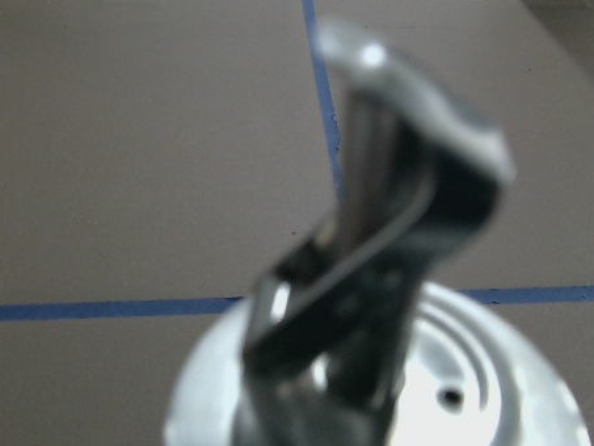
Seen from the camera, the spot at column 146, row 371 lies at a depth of 26.9 centimeters.
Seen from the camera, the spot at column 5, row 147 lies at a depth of 39.2 centimeters.
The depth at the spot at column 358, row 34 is 52.1 centimeters.
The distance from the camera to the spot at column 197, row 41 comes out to 51.8 centimeters.
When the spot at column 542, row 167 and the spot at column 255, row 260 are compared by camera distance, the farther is the spot at column 542, row 167.
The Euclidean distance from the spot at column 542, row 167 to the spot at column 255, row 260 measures 20.7 centimeters.
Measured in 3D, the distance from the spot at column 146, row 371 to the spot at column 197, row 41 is 33.2 centimeters.
